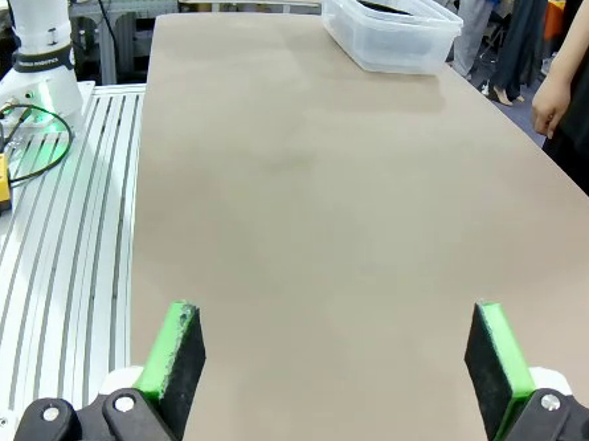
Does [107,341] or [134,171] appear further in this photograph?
[134,171]

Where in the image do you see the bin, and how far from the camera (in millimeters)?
(392, 23), 759 millimeters

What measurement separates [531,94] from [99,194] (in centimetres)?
360.4

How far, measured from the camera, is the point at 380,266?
450 millimetres

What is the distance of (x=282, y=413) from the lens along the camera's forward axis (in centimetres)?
32.3

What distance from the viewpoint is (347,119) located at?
67.7cm

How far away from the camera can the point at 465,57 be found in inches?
131.43

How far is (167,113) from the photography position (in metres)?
0.65

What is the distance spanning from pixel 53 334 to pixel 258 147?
0.34m

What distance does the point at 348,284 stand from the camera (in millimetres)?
429

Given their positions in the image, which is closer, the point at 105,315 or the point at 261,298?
the point at 261,298

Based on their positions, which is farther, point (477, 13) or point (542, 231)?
point (477, 13)

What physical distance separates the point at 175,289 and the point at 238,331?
7.2cm

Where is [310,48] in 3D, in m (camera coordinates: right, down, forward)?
(0.030, -0.342, 0.909)

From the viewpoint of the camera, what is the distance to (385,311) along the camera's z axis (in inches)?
16.00

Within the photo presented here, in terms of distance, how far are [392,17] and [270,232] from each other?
0.50m

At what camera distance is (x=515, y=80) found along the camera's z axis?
312.4cm

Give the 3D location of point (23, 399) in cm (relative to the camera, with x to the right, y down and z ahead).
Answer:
(-30.1, 19.4, 44.2)
